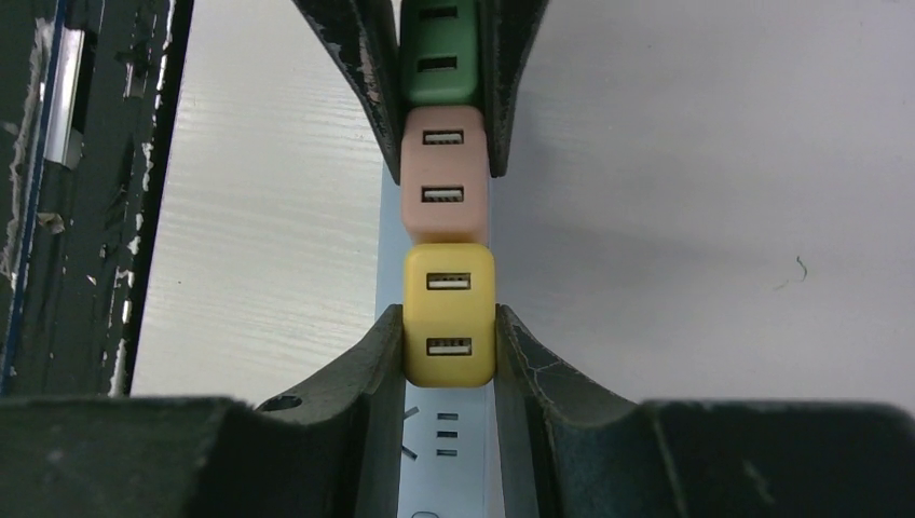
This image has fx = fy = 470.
how wide the yellow plug is? Reply in plain English.
=> It's about 0.025 metres across.
how long the yellow plug in real life
Reply in plain English.
=> Looks like 0.038 metres.
Which lies at a shorter distance from the camera: the yellow plug or the light blue power strip? Reply in plain English.
=> The yellow plug, it seems.
